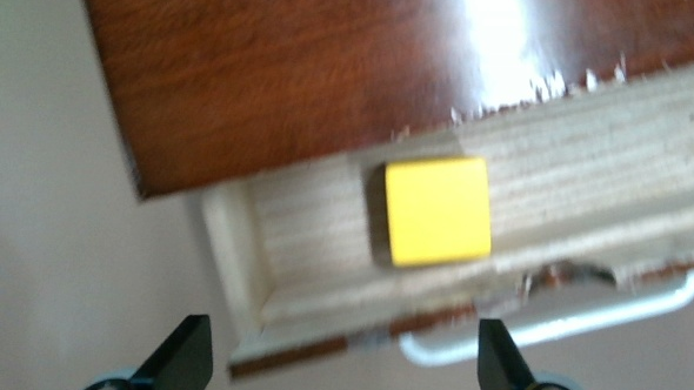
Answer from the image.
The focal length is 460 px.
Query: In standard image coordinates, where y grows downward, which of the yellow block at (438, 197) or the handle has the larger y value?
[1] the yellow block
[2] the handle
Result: [2] the handle
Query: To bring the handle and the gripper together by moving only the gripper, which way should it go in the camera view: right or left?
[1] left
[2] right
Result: [2] right
